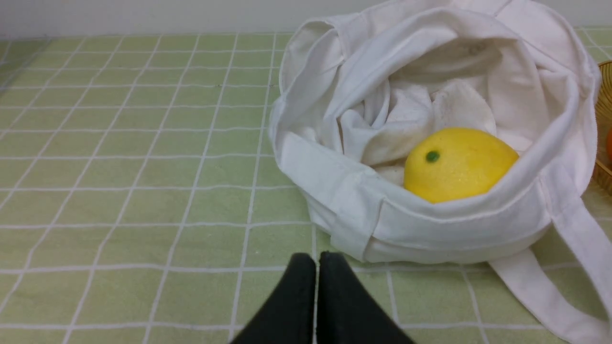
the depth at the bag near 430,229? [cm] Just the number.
22.2
